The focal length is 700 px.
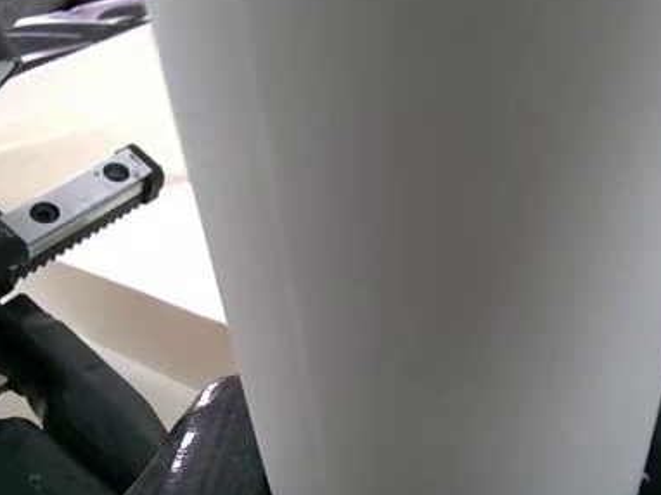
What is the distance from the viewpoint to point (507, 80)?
0.146ft

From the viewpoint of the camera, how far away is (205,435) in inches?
2.61

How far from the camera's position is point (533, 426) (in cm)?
5.0

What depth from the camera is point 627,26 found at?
0.142 ft

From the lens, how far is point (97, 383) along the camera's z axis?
0.467 ft

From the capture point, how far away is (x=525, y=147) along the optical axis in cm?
4.7

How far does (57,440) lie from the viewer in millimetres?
138

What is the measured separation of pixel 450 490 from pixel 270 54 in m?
0.034

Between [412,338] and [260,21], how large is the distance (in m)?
0.024

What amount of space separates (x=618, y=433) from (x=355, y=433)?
2.1 centimetres

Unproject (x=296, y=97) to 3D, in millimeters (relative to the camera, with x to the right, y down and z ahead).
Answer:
(-2, -10, 48)

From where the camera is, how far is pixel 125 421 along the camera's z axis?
0.138 meters

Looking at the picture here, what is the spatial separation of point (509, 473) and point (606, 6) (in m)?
0.033

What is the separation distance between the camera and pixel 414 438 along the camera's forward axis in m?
0.051

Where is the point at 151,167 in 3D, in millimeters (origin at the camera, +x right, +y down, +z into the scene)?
(-41, -18, 166)

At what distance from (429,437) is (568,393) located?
11 mm

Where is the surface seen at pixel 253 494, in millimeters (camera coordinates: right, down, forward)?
(-7, 22, 61)
